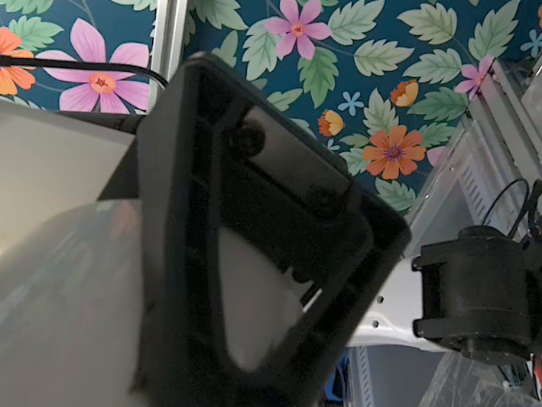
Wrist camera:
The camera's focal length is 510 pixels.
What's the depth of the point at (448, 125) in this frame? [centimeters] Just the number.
67.0

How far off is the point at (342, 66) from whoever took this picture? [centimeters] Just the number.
62.0

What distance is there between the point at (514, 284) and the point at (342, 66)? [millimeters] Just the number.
351

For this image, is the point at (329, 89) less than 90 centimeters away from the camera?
Yep.

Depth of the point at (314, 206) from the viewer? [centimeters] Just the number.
12.3

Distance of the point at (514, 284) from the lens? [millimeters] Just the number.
350

